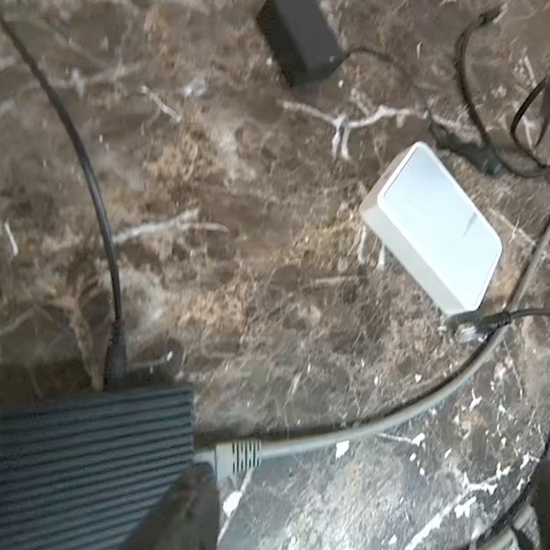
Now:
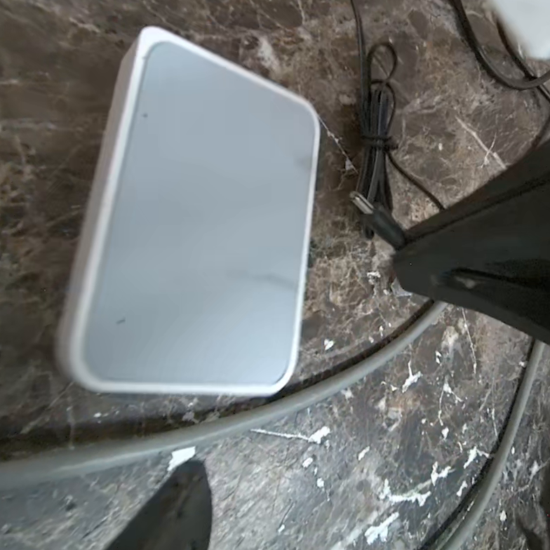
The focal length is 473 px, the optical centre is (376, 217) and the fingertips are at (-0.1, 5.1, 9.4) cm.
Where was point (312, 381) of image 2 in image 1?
[410, 403]
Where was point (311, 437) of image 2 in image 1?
[413, 440]
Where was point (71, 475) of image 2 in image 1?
[292, 455]
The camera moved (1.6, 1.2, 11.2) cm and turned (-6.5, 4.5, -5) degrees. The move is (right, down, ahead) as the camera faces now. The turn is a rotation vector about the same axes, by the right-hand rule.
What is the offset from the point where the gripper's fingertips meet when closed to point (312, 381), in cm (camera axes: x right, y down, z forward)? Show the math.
Match in image 1: (410, 403)
Lens distortion: small
With the camera's turn undone = (410, 403) rotated by (6.5, -4.5, 5) degrees = (359, 344)
Disparity in x = 359 − 312 = 47 px
Pixels from centre = 359 − 376 = -17 px
Depth = (focal length × move right − pixels from centre × move ahead) / disparity = (473 × 1.6 − (-17) × 11.2) / 47 = (756.8 − (-190.4)) / 47 = 947.2 / 47 = 20.2 cm
Right of the camera ≈ -2.7 cm
Down from the camera ≈ 6.5 cm
From the fingertips = (right, down, depth) − fingertips = (-2.7, 6.5, 20.2) − (-0.1, 5.1, 9.4) = (-2.6, 1.4, 10.8) cm
If I closed now, would that point be between the fingertips? no
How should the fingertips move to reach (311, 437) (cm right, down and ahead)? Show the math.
Match in image 1: (413, 440)
Lens distortion: small, but non-square pixels can throw off triangulation
Depth by eye ≈ 19.2 cm
Right of the camera ≈ -2.6 cm
Down from the camera ≈ 8.3 cm
From the fingertips = (right, down, depth) − fingertips = (-2.6, 8.3, 19.2) − (-0.1, 5.1, 9.4) = (-2.5, 3.2, 9.8) cm
If I closed now, would that point be between the fingertips? no
